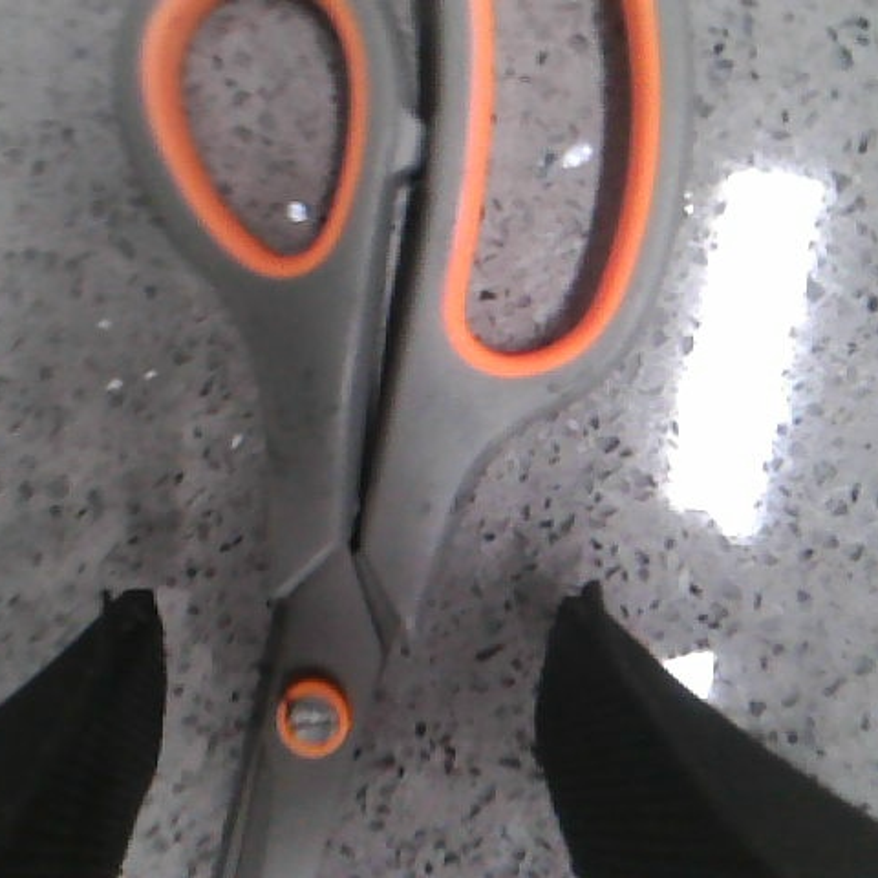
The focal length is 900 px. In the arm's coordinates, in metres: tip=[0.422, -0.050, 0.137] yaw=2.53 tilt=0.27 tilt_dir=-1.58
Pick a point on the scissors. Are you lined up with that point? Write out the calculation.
Scissors: pixel (357, 423)
Where the gripper would land: (364, 632)
Offset right in the picture ≈ -0.002 m
Offset up in the picture ≈ 0.029 m
Picture right, in the arm's axes = (cos(yaw), sin(yaw)) = (cos(2.53), sin(2.53)) = (-0.819, 0.574)
Picture up, in the arm's axes = (-sin(yaw), cos(yaw)) = (-0.574, -0.819)
Move = offset right * picture right + offset up * picture up = -0.002 * (-0.819, 0.574) + 0.029 * (-0.574, -0.819) = (-0.015, -0.025) m
Goal = tip + move = (0.422, -0.050) + (-0.015, -0.025) = (0.407, -0.075) m
Length of the move = sqrt((-0.015)^2 + (-0.025)^2) = 0.029 m
Lined up (within 0.02 m)? 0.029 >= 0.02, so no
